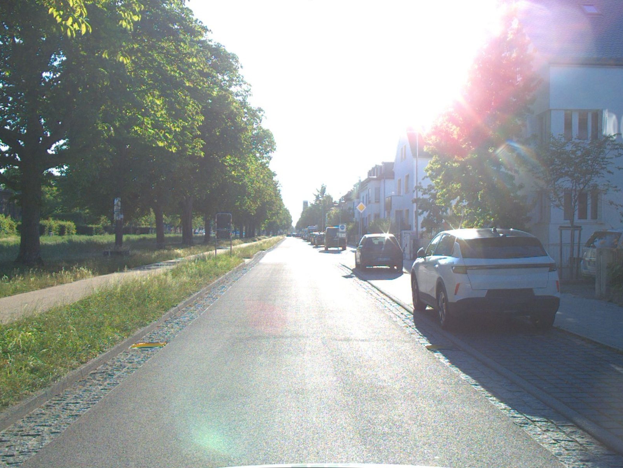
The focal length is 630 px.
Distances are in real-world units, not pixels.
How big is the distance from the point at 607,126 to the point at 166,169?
21944mm

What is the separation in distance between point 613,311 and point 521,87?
1307 cm

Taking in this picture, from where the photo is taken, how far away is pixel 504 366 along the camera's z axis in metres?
7.73

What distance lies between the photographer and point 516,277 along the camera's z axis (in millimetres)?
9956

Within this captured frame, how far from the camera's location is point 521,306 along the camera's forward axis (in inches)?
392

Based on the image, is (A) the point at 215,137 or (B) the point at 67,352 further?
(A) the point at 215,137

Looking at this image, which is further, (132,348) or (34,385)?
(132,348)

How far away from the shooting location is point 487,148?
22.8 metres

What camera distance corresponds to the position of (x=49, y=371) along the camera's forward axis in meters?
6.59

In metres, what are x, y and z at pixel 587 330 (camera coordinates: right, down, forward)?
(4.39, 1.47, 10.03)

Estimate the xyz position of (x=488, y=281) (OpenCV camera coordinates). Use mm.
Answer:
(2808, 722, 9979)

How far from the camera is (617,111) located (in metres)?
24.0

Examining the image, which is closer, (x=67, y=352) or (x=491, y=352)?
(x=67, y=352)

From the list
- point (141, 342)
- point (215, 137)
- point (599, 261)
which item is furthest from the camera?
point (215, 137)

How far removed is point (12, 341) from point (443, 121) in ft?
63.7

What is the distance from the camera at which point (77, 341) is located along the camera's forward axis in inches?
327

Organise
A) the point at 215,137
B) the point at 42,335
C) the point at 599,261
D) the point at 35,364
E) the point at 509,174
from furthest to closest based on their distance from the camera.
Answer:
the point at 215,137, the point at 509,174, the point at 599,261, the point at 42,335, the point at 35,364

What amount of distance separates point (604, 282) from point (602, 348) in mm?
6147

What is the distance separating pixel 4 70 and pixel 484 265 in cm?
1064

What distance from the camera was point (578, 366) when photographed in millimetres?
7682

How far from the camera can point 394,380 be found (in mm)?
6771

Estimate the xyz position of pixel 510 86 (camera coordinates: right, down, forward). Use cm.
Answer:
(788, -555, 2492)

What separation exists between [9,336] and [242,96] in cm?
4038
